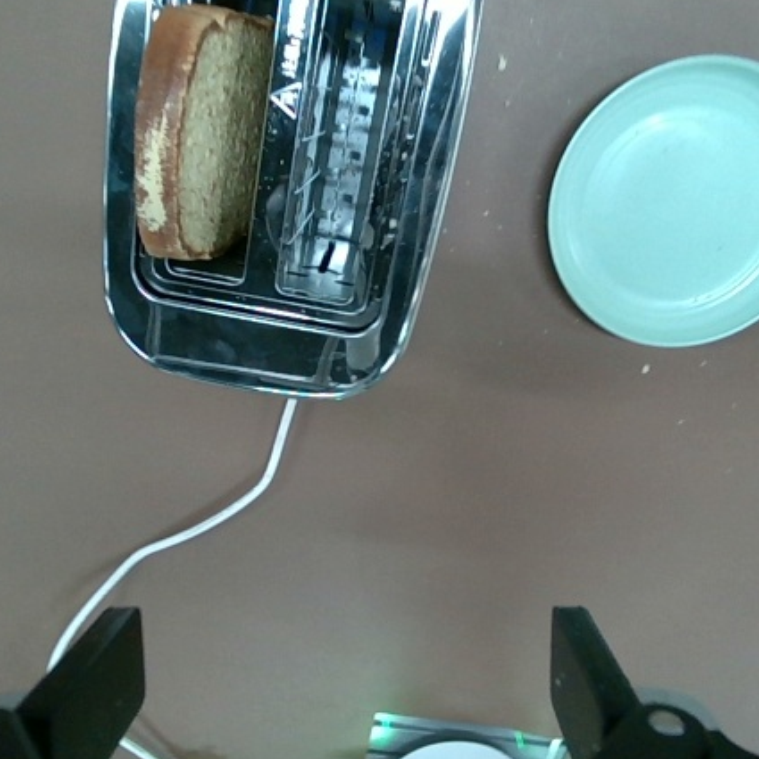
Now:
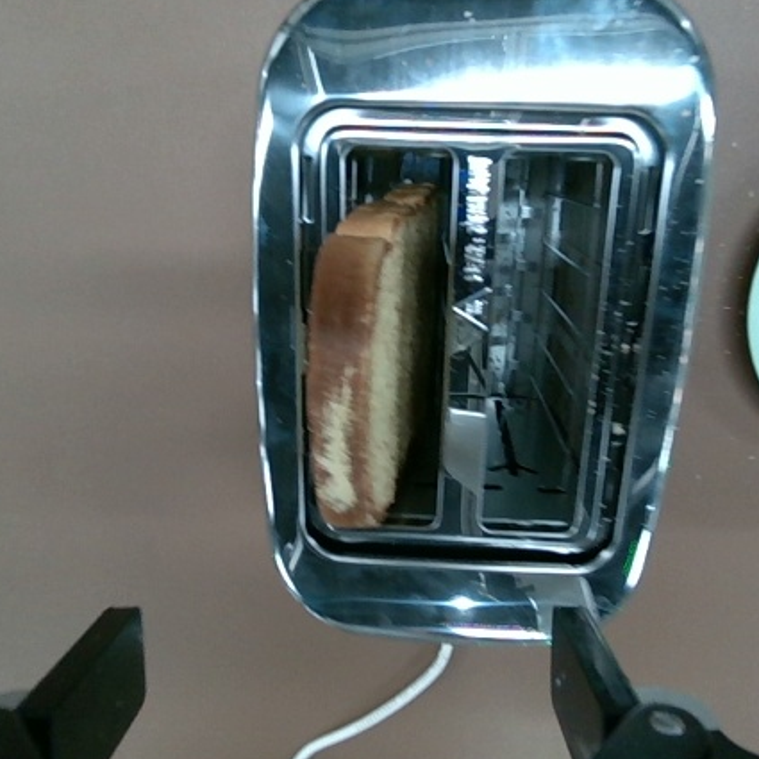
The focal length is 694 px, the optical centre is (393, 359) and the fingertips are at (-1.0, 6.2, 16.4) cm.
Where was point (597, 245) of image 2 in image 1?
[390, 73]
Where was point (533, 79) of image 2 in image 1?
out of view
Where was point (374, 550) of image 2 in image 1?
[188, 297]
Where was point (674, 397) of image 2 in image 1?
[438, 200]
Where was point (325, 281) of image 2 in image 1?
[159, 33]
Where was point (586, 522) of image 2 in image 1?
[361, 297]
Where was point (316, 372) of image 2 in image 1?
[143, 104]
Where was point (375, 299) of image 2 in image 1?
[198, 57]
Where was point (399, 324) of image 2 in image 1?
[226, 105]
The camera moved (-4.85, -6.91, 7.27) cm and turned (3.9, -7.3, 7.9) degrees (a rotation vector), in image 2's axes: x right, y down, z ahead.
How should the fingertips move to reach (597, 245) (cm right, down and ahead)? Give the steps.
In image 1: (390, 73)
Lens distortion: small
Corrected for the turn = (390, 73) rotated by (-3.9, 7.3, -7.9) degrees = (442, 123)
Parallax in x = 442 - 597 = -155 px
Pixels from centre = 442 - 393 = 49 px
Depth = (focal length · move right - pixels from centre · move ahead) / parallax = (694 · (-4.85) - 49 · 7.27) / (-155) = (-3365.9 - 356.23) / (-155) = -3722.13 / (-155) = 24.0 cm
Right of the camera = (x - centre x) · depth / focal length = (597 - 393) · 24.0 / 694 = 7.1 cm
Down from the camera = (y - centre y) · depth / focal length = (245 - 359) · 24.0 / 694 = -3.9 cm
Offset = (right, down, depth) - fingertips = (7.1, -3.9, 24.0) - (-1.0, 6.2, 16.4) = (8.1, -10.1, 7.6) cm
Would closing now pinch that exact spot? no
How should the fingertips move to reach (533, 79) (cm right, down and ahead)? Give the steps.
In image 1: out of view, so can't triangulate
Estimated depth ≈ 21.2 cm
Right of the camera = (x - centre x) · depth / focal length = (533 - 393) · 21.2 / 694 = 4.3 cm
Down from the camera = (y - centre y) · depth / focal length = (79 - 359) · 21.2 / 694 = -8.6 cm
Offset = (right, down, depth) - fingertips = (4.3, -8.6, 21.2) - (-1.0, 6.2, 16.4) = (5.3, -14.8, 4.8) cm
Would closing now pinch that exact spot? no
